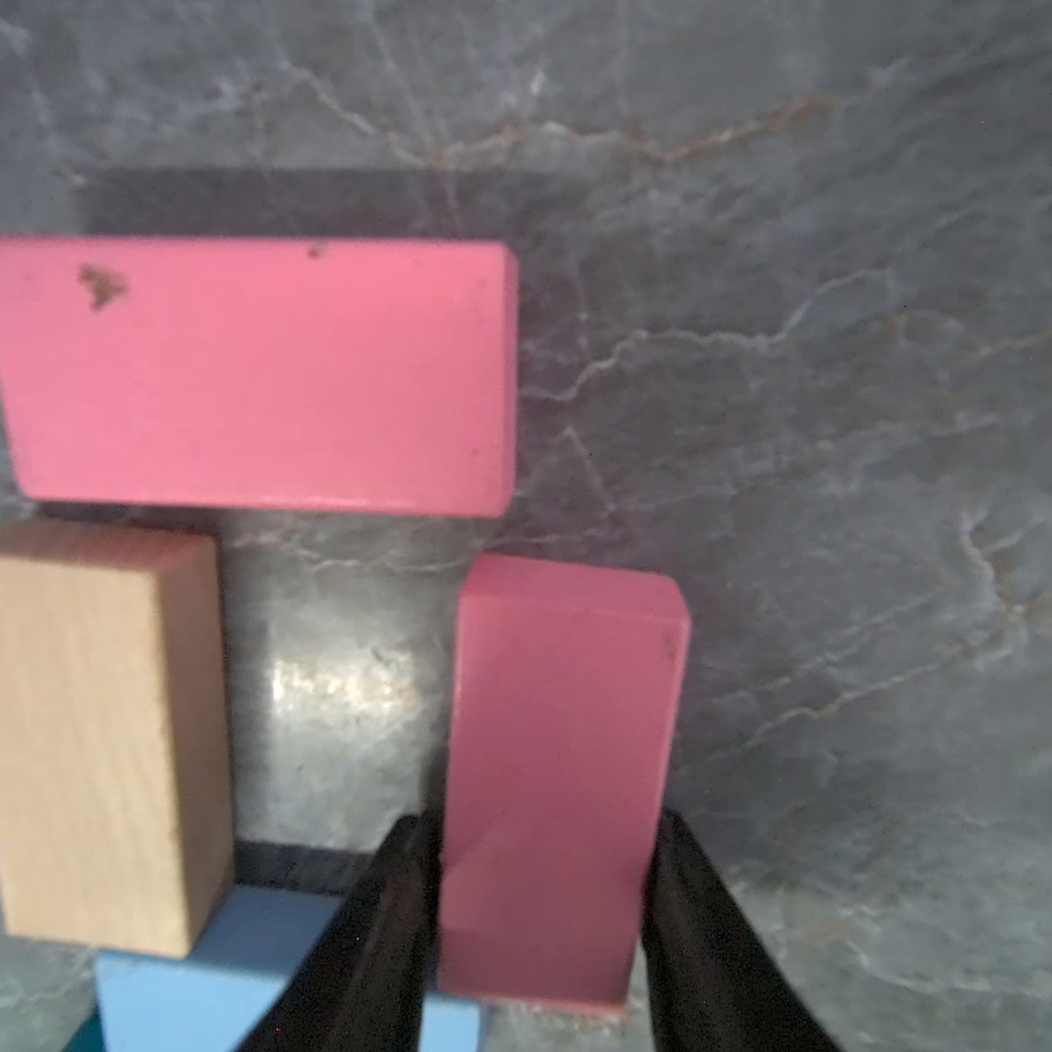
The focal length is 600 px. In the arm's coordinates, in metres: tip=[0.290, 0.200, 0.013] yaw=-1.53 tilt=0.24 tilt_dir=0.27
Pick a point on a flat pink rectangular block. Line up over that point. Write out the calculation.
Flat pink rectangular block: pixel (566, 697)
Spot straight below the gripper: (533, 858)
Gap right in the picture: about 0.004 m
Gap up in the picture: about 0.033 m
Picture right, in the arm's axes = (cos(yaw), sin(yaw)) = (cos(-1.53), sin(-1.53)) = (0.041, -0.999)
Picture up, in the arm's axes = (-sin(yaw), cos(yaw)) = (0.999, 0.041)
Move = gap right * picture right + gap up * picture up = 0.004 * (0.041, -0.999) + 0.033 * (0.999, 0.041) = (0.033, -0.003) m
Target = tip + move = (0.290, 0.200) + (0.033, -0.003) = (0.323, 0.197) m
Distance to move = sqrt(0.033^2 + (-0.003)^2) = 0.033 m
Lined up before the move (within 0.02 m)? 0.033 >= 0.02, so no
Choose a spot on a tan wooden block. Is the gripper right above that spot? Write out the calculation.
Tan wooden block: pixel (83, 735)
Spot straight below the gripper: (533, 858)
Gap right in the picture: about -0.062 m
Gap up in the picture: about 0.025 m
Picture right, in the arm's axes = (cos(yaw), sin(yaw)) = (cos(-1.53), sin(-1.53)) = (0.041, -0.999)
Picture up, in the arm's axes = (-sin(yaw), cos(yaw)) = (0.999, 0.041)
Move = gap right * picture right + gap up * picture up = -0.062 * (0.041, -0.999) + 0.025 * (0.999, 0.041) = (0.022, 0.063) m
Target = tip + move = (0.290, 0.200) + (0.022, 0.063) = (0.312, 0.263) m
Distance to move = sqrt(0.022^2 + 0.063^2) = 0.067 m
Lined up (within 0.02 m)? 0.067 >= 0.02, so no
